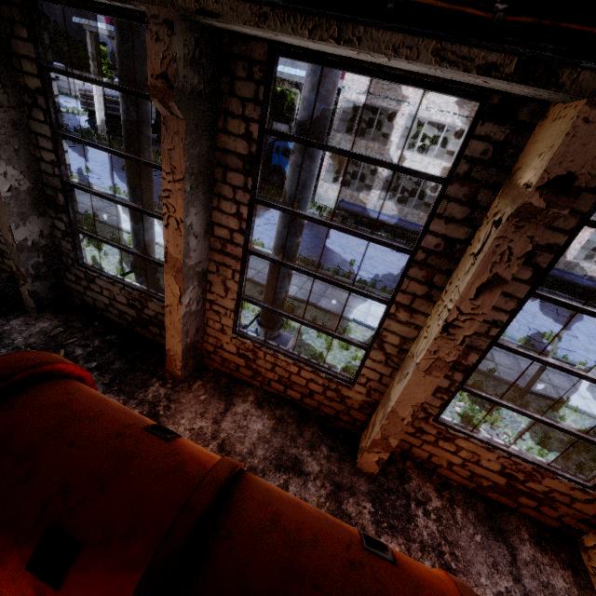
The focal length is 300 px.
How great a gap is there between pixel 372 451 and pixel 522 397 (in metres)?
7.25

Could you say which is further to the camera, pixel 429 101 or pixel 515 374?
pixel 429 101

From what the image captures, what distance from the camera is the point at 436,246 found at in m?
4.41

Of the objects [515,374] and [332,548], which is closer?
[332,548]

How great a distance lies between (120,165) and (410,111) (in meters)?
20.7

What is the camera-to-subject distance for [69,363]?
14.8 feet

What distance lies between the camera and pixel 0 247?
27.4 ft

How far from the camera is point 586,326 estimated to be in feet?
52.4

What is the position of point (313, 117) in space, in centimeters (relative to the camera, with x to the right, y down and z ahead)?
(26, -310, 512)

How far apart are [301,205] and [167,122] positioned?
8.75 ft

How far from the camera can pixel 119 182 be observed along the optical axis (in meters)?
18.8

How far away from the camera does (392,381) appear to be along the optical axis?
5.75m

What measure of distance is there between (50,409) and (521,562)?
8047 millimetres

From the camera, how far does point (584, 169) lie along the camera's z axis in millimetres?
2736

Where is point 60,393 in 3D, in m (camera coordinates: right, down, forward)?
(-3.16, 1.27, 3.96)

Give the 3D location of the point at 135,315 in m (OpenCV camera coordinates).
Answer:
(-4.15, 0.44, 7.61)

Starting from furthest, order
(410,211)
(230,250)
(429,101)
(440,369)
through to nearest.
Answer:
(410,211) > (429,101) > (230,250) > (440,369)

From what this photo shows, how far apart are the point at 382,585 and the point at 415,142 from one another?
5067cm

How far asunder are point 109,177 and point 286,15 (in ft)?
67.7

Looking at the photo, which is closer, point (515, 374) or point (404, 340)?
point (404, 340)

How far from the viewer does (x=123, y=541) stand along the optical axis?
2.87m

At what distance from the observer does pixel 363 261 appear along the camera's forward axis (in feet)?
55.0

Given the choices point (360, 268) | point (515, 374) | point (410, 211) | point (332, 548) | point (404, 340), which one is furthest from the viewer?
point (410, 211)
